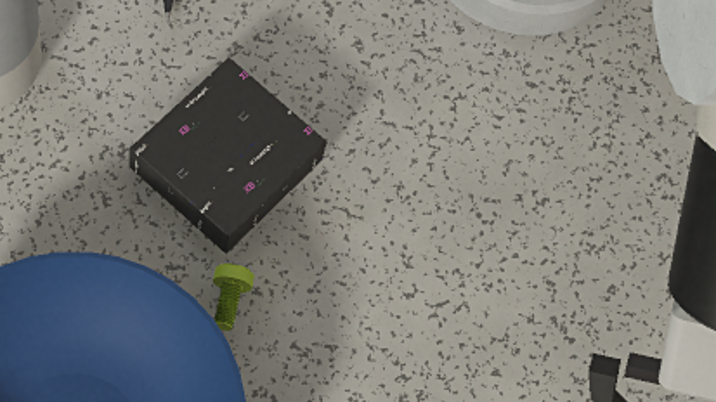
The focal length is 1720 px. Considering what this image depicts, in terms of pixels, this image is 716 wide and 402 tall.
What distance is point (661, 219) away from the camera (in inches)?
40.97

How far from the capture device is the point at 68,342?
955 mm

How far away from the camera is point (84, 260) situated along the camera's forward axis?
0.932 m

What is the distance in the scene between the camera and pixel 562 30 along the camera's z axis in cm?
107.8

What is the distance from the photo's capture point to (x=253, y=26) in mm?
1057

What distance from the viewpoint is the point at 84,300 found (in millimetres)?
949
